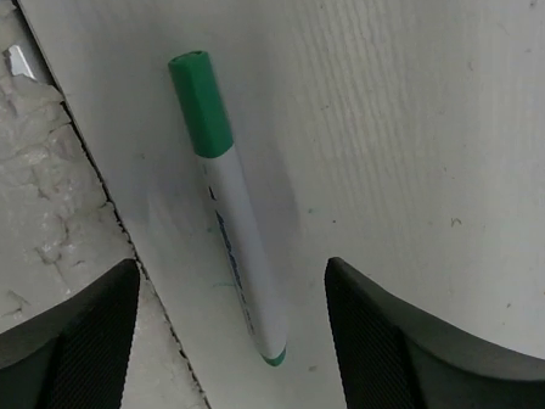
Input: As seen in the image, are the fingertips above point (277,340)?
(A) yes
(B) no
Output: (A)
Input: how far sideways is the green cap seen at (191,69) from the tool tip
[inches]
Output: Left 0.5 inches
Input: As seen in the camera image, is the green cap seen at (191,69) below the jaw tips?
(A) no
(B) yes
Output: (A)
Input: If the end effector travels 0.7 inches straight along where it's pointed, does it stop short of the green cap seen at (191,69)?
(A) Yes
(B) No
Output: (A)
